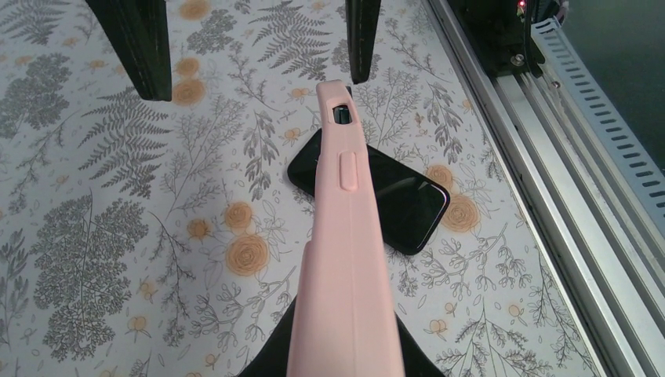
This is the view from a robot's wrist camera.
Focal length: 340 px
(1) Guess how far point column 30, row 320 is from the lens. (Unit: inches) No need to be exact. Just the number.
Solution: 11
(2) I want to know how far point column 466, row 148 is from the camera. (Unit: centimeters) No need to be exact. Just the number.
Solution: 36
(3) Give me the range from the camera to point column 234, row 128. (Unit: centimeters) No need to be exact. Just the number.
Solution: 37
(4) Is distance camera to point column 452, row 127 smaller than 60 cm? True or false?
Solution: True.
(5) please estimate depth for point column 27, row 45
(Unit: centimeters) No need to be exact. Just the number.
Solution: 44
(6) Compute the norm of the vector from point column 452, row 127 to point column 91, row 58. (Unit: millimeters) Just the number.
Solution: 450
